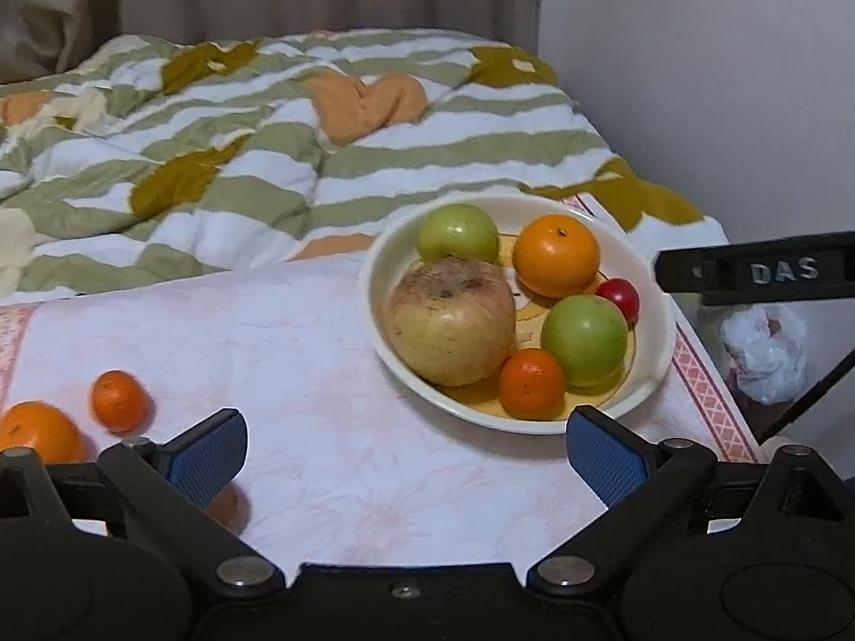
Moving the cream oval bowl @ (389, 259) horizontally to reach the small red tomato @ (624, 288): right or left?
a: left
b: right
Answer: b
Relative to the cream oval bowl @ (389, 259), is the big orange @ (555, 252) on the left or the right in the image?
a: left
b: right
Answer: b
Please say whether the big orange @ (555, 252) is too wide for gripper fingers that open to 20 millimetres.
a: Yes
b: No
Answer: a
